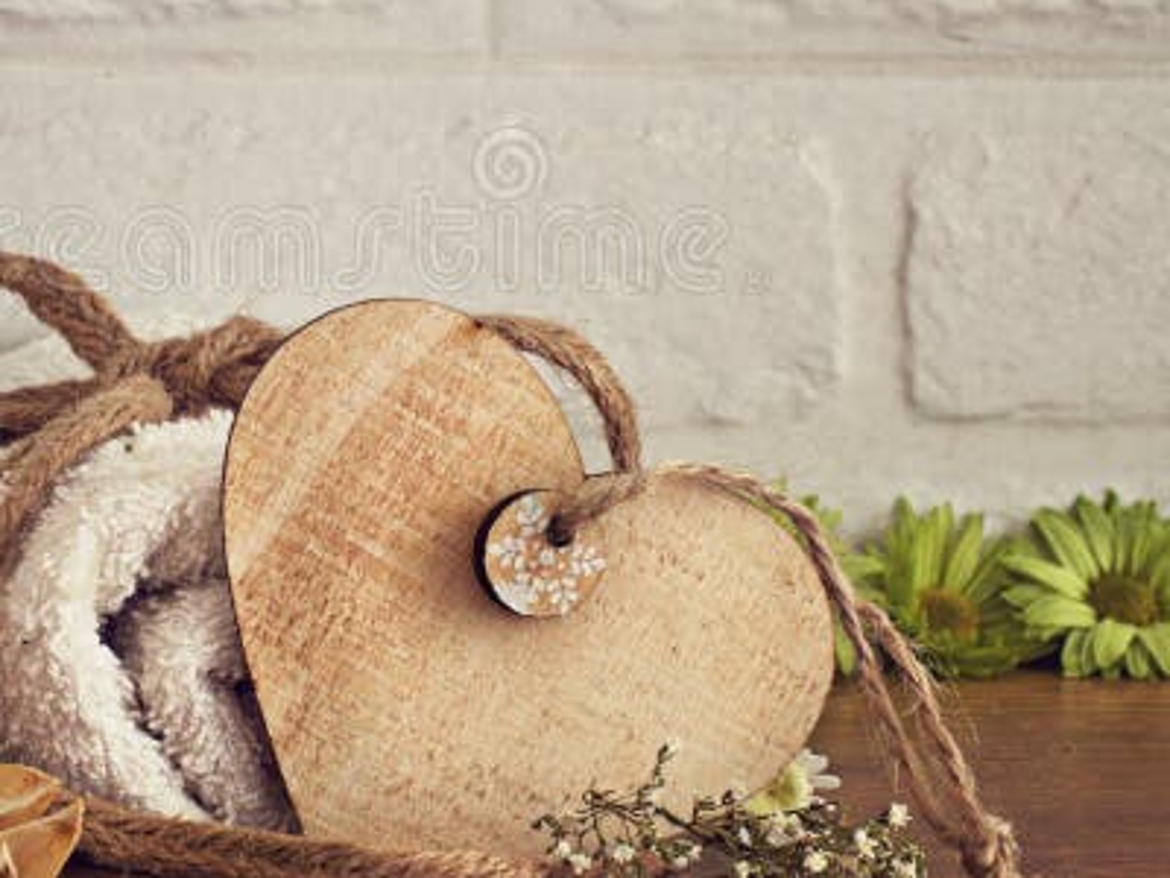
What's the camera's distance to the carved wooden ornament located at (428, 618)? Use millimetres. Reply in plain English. Its depth is about 454 mm.
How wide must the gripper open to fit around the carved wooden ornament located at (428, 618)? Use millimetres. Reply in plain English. Approximately 79 mm.
